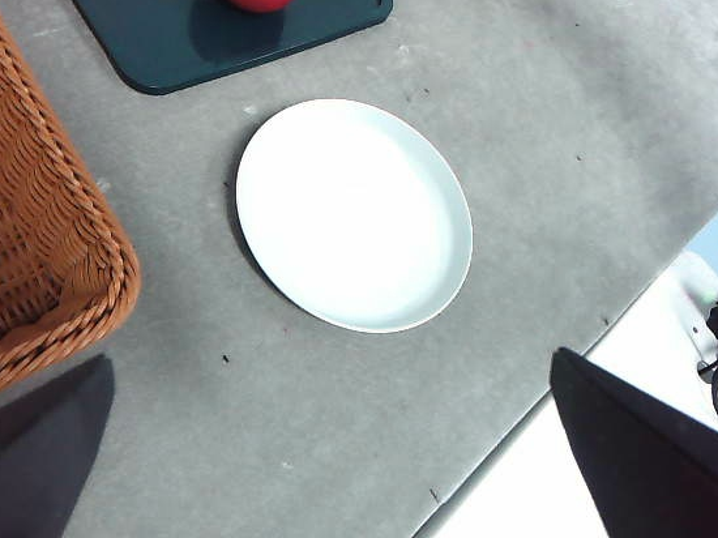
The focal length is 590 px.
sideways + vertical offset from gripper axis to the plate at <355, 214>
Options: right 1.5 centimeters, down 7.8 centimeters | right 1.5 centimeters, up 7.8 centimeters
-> right 1.5 centimeters, down 7.8 centimeters
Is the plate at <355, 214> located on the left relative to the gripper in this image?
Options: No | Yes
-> No
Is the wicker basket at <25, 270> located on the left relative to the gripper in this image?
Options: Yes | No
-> Yes
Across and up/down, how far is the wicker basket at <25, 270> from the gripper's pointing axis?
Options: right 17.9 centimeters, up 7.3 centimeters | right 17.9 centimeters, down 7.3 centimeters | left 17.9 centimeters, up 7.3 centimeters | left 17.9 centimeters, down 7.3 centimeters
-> left 17.9 centimeters, down 7.3 centimeters
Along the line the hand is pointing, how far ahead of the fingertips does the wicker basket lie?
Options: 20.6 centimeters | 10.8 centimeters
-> 20.6 centimeters
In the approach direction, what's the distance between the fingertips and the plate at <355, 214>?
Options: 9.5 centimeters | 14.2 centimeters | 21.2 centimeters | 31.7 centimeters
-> 31.7 centimeters
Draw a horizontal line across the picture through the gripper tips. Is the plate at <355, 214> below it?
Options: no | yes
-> no
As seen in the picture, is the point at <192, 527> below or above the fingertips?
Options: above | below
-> below
